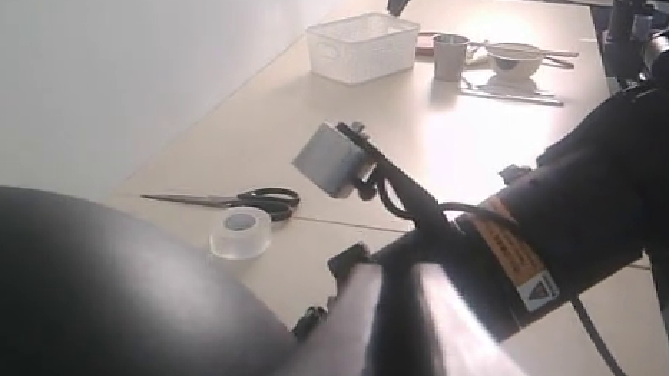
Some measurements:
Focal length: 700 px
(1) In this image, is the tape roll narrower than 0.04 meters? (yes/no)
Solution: no
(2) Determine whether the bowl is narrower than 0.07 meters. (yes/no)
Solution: no
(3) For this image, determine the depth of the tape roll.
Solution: Its depth is about 0.76 meters.
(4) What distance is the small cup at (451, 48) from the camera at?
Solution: Around 1.29 meters.
